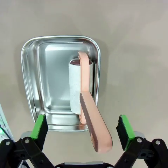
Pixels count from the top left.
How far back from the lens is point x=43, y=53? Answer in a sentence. From where the picture was taken, point x=43, y=53 is about 0.242 metres away.
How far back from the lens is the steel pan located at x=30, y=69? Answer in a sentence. From where the picture was taken, the steel pan located at x=30, y=69 is about 0.220 metres away.
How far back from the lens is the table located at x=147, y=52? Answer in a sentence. From where the picture was taken, the table located at x=147, y=52 is about 0.247 metres away.
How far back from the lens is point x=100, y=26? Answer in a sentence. From where the picture was taken, point x=100, y=26 is about 0.225 metres away.
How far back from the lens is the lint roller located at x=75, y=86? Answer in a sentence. From where the picture was taken, the lint roller located at x=75, y=86 is about 0.227 metres away.
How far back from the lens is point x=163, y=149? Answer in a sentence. From where the picture was taken, point x=163, y=149 is about 0.074 metres away.
